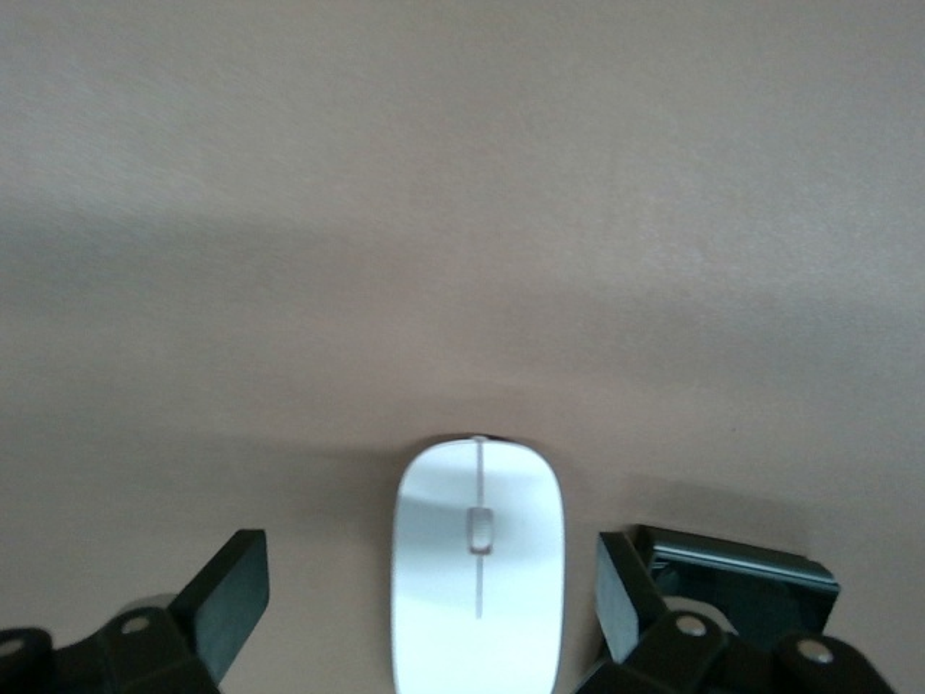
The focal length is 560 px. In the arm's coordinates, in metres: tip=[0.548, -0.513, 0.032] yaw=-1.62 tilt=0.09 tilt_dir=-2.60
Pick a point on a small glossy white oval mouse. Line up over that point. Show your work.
Small glossy white oval mouse: pixel (479, 567)
Where the gripper would land: (432, 535)
Gap right in the image ≈ 0.015 m
Gap up in the image ≈ -0.010 m
Image right, in the arm's axes = (cos(yaw), sin(yaw)) = (cos(-1.62), sin(-1.62)) = (-0.049, -0.999)
Image up, in the arm's axes = (-sin(yaw), cos(yaw)) = (0.999, -0.049)
Move = gap right × image right + gap up × image up = 0.015 × (-0.049, -0.999) + (-0.010) × (0.999, -0.049) = (-0.011, -0.014) m
Goal = tip + move = (0.548, -0.513) + (-0.011, -0.014) = (0.537, -0.527) m
Length of the move = √((-0.011)² + (-0.014)²) = 0.018 m
Lined up before moving (within 0.02 m)? 0.018 < 0.02, so yes
